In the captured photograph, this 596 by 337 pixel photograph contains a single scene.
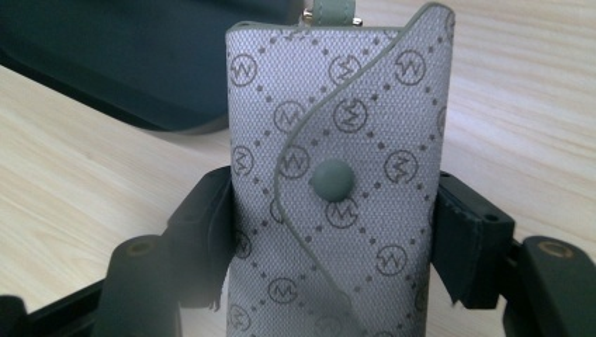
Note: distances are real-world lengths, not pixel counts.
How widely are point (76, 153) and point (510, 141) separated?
0.942 feet

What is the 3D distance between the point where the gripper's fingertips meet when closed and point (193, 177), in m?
0.122

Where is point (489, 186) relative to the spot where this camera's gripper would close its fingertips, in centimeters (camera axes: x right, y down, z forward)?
(9.2, 0.3, 4.7)

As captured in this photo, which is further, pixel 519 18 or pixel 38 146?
pixel 38 146

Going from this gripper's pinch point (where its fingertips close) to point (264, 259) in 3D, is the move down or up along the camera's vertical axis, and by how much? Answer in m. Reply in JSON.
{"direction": "down", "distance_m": 0.017}

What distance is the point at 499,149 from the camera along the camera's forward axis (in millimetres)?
158

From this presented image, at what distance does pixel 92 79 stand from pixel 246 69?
21.0 centimetres

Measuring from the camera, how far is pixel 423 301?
8.2 cm

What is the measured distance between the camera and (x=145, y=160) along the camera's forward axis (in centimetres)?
21.4

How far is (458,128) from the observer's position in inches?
6.40

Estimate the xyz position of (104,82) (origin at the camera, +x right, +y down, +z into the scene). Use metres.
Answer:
(-0.140, -0.063, 0.220)

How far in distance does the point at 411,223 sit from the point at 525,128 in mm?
123

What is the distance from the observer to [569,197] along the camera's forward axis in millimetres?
151

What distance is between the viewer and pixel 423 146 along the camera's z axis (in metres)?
0.072

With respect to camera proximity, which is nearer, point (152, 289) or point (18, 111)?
point (152, 289)

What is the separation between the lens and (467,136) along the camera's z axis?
0.162 metres

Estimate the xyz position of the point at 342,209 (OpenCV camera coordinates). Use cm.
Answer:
(1.1, 1.0, 7.5)

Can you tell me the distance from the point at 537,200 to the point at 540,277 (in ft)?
0.417

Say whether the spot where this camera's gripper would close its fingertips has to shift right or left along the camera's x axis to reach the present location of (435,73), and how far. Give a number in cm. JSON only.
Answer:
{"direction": "right", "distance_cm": 2.2}

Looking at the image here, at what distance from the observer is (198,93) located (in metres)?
0.200

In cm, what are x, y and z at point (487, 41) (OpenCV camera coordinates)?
(9.9, -6.6, 15.8)

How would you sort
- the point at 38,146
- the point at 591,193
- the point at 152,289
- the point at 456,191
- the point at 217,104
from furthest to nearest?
the point at 38,146, the point at 217,104, the point at 591,193, the point at 456,191, the point at 152,289

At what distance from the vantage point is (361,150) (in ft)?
0.237

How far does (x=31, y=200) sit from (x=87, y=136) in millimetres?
76

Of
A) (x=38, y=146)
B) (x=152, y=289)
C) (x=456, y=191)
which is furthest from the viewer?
(x=38, y=146)

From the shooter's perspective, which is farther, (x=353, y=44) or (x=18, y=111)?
(x=18, y=111)
